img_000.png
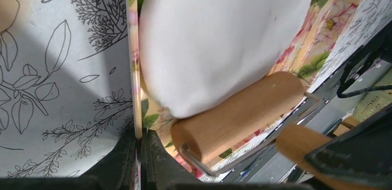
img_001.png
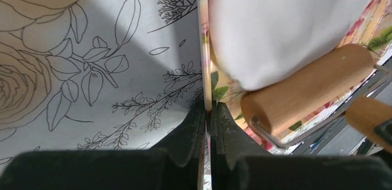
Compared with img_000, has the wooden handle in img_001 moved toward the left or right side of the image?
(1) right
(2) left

1

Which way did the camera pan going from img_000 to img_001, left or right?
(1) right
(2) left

2

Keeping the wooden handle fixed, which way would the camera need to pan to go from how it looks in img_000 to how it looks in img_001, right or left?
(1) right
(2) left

2

